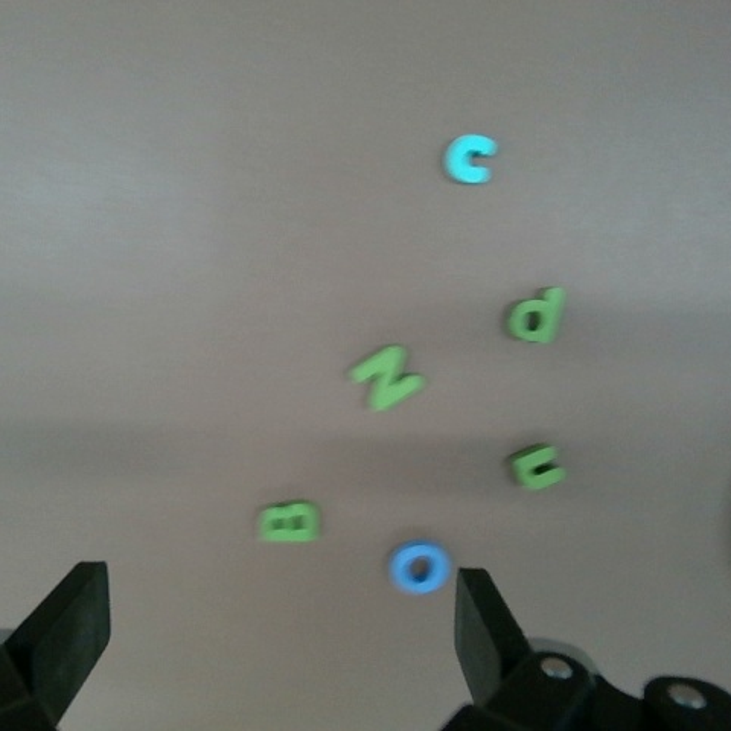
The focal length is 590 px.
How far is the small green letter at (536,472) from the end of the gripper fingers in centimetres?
24
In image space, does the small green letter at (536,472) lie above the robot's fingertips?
yes
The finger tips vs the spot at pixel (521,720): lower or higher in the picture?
higher
